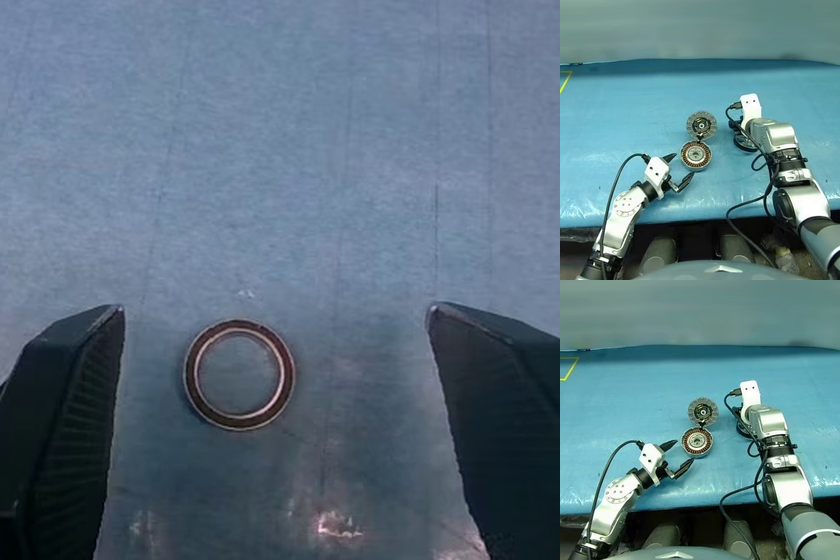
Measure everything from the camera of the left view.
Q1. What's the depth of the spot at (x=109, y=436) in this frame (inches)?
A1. 3.8 inches

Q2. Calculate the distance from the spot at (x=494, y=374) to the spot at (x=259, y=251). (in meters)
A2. 0.056 meters

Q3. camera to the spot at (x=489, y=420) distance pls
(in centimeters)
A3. 8.9 centimeters

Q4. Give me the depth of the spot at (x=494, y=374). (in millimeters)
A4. 88 millimeters

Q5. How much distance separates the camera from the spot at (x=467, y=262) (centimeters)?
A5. 13.4 centimeters

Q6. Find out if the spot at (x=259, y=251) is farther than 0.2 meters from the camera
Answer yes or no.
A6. no

